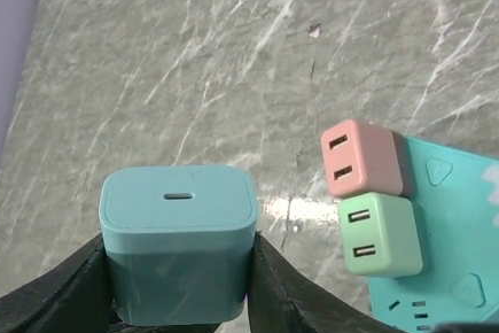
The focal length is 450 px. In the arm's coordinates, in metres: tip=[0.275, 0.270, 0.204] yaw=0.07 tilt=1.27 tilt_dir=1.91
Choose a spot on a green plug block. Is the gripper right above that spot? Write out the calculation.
Green plug block: pixel (379, 234)
Going straight down, the gripper lands at: (372, 280)
Offset right in the image ≈ 0.025 m
Offset up in the image ≈ 0.017 m
Image right, in the arm's axes = (cos(yaw), sin(yaw)) = (cos(0.07), sin(0.07)) = (0.998, 0.070)
Image up, in the arm's axes = (-sin(yaw), cos(yaw)) = (-0.070, 0.998)
Move = offset right × image right + offset up × image up = 0.025 × (0.998, 0.070) + 0.017 × (-0.070, 0.998) = (0.024, 0.019) m
Target = tip + move = (0.275, 0.270) + (0.024, 0.019) = (0.299, 0.289) m
Length of the move = √(0.024² + 0.019²) = 0.031 m
Lined up (within 0.02 m)? 0.031 ≥ 0.02, so no
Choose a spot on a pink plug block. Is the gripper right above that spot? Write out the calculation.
Pink plug block: pixel (361, 156)
Going straight down, the gripper lands at: (372, 280)
Offset right in the image ≈ 0.021 m, ignoring height (the point only appears left of the landing spot because of the viewpoint)
Offset up in the image ≈ 0.059 m
Image right, in the arm's axes = (cos(yaw), sin(yaw)) = (cos(0.07), sin(0.07)) = (0.998, 0.070)
Image up, in the arm's axes = (-sin(yaw), cos(yaw)) = (-0.070, 0.998)
Move = offset right × image right + offset up × image up = 0.021 × (0.998, 0.070) + 0.059 × (-0.070, 0.998) = (0.017, 0.060) m
Target = tip + move = (0.275, 0.270) + (0.017, 0.060) = (0.292, 0.330) m
Length of the move = √(0.017² + 0.060²) = 0.062 m
Lined up (within 0.02 m)? 0.062 ≥ 0.02, so no
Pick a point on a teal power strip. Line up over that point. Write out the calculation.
Teal power strip: pixel (483, 209)
Going straight down, the gripper lands at: (372, 280)
Offset right in the image ≈ 0.065 m
Offset up in the image ≈ 0.031 m
Image right, in the arm's axes = (cos(yaw), sin(yaw)) = (cos(0.07), sin(0.07)) = (0.998, 0.070)
Image up, in the arm's axes = (-sin(yaw), cos(yaw)) = (-0.070, 0.998)
Move = offset right × image right + offset up × image up = 0.065 × (0.998, 0.070) + 0.031 × (-0.070, 0.998) = (0.063, 0.035) m
Target = tip + move = (0.275, 0.270) + (0.063, 0.035) = (0.338, 0.305) m
Length of the move = √(0.063² + 0.035²) = 0.072 m
Lined up before the move (within 0.02 m)? 0.072 ≥ 0.02, so no
